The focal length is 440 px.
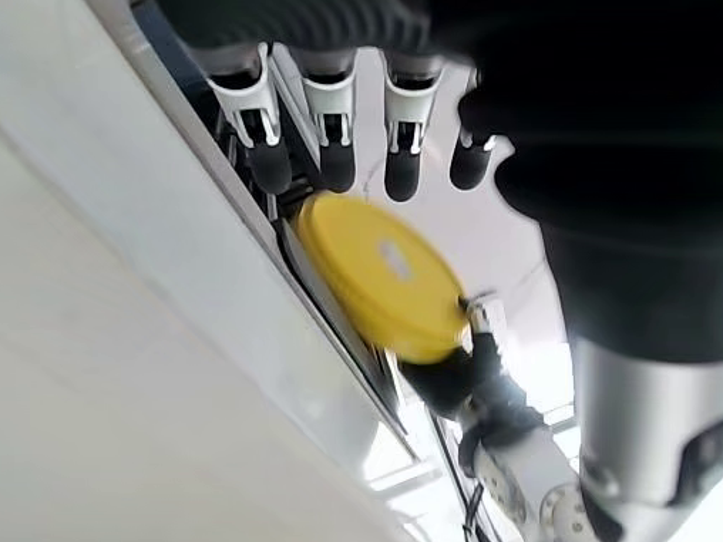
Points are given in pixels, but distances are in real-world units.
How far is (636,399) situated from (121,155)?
0.132m

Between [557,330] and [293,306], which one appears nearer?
[293,306]

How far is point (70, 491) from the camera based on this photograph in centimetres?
20.8

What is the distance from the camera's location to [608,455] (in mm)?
87

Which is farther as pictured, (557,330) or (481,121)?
(557,330)

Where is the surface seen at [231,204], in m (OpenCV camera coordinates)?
(-0.054, -0.028, 0.194)

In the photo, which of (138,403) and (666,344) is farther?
(138,403)

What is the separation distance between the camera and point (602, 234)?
0.059 meters

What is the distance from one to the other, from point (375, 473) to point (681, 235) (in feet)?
0.735

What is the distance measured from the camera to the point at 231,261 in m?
0.169

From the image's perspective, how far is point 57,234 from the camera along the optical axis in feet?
0.342

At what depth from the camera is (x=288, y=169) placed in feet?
0.553

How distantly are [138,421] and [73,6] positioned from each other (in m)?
0.133

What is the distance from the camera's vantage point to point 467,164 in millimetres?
166

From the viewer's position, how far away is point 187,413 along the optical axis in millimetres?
166

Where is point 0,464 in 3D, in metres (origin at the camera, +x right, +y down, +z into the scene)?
(-0.139, 0.075, 0.184)

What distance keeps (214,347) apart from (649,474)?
11.7 centimetres

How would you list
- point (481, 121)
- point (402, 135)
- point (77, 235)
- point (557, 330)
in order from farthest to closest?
1. point (557, 330)
2. point (402, 135)
3. point (77, 235)
4. point (481, 121)

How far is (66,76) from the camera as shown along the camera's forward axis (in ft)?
0.366

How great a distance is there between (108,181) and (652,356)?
12.2cm

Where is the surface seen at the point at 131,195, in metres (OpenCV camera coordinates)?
(-0.059, -0.019, 0.121)

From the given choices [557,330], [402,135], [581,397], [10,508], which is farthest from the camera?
[557,330]

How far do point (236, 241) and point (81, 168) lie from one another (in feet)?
0.257
